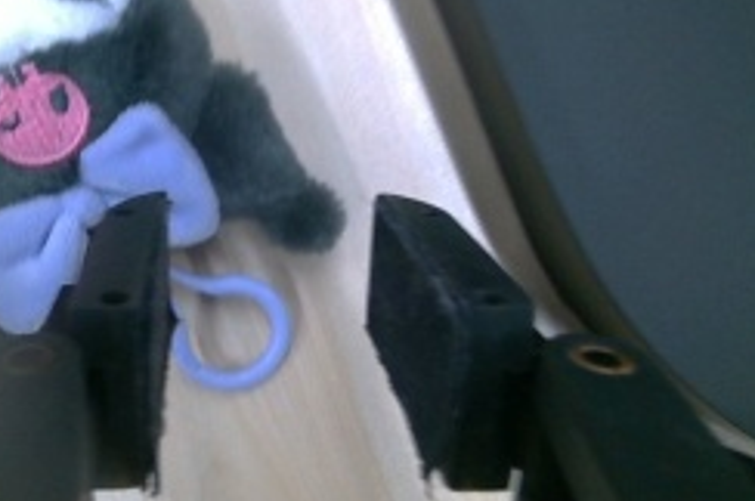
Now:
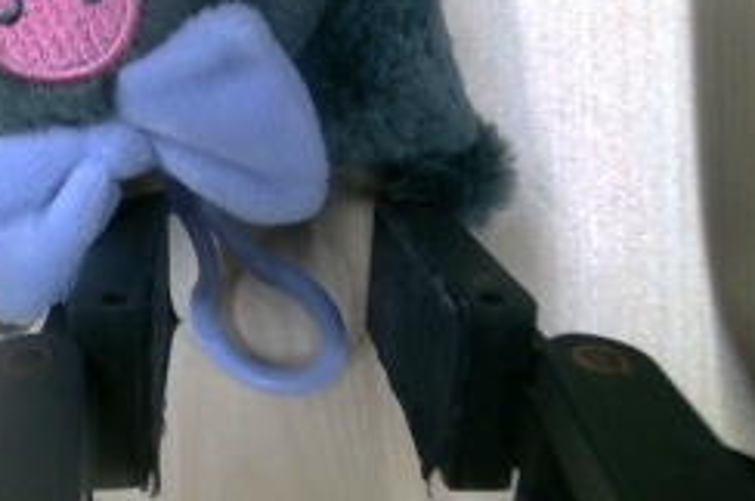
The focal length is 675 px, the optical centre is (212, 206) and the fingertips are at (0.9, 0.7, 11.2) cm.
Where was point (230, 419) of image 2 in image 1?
[202, 427]
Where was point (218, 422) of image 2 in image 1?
[188, 424]
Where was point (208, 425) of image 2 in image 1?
[180, 427]
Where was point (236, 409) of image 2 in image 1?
[205, 418]
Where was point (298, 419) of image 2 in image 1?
[256, 419]
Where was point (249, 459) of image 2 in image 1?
[223, 460]
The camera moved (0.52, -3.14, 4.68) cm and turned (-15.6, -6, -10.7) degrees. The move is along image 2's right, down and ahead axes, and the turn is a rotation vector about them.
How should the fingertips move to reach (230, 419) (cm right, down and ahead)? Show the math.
Match in image 1: (202, 427)
Lens distortion: small
With the camera's turn undone = (202, 427) rotated by (15.6, 6, 10.7) degrees = (249, 238)
Disparity in y = 238 - 419 = -181 px
Pixels from centre = 238 - 206 = 32 px
Depth = (focal length * move down - pixels from centre * move ahead) / disparity = (675 * (-3.14) - 32 * 4.68) / (-181) = (-2119.5 - 149.76) / (-181) = -2269.26 / (-181) = 12.5 cm
Right of the camera = (x - centre x) * depth / focal length = (230 - 212) * 12.5 / 675 = 0.3 cm
Down from the camera = (y - centre y) * depth / focal length = (419 - 206) * 12.5 / 675 = 3.9 cm
From the fingertips = (right, down, depth) - fingertips = (0.3, 3.9, 12.5) - (0.9, 0.7, 11.2) = (-0.6, 3.2, 1.3) cm
Between the fingers? no
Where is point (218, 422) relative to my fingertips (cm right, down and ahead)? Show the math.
Match in image 1: (188, 424)
Lens distortion: small
With the camera's turn undone = (188, 424) rotated by (15.6, 6, 10.7) degrees = (237, 233)
Disparity in y = 233 - 422 = -189 px
Pixels from centre = 233 - 206 = 27 px
Depth = (focal length * move down - pixels from centre * move ahead) / disparity = (675 * (-3.14) - 27 * 4.68) / (-189) = (-2119.5 - 126.36) / (-189) = -2245.86 / (-189) = 11.9 cm
Right of the camera = (x - centre x) * depth / focal length = (218 - 212) * 11.9 / 675 = 0.1 cm
Down from the camera = (y - centre y) * depth / focal length = (422 - 206) * 11.9 / 675 = 3.8 cm
From the fingertips = (right, down, depth) - fingertips = (0.1, 3.8, 11.9) - (0.9, 0.7, 11.2) = (-0.8, 3.1, 0.7) cm
Between the fingers? no
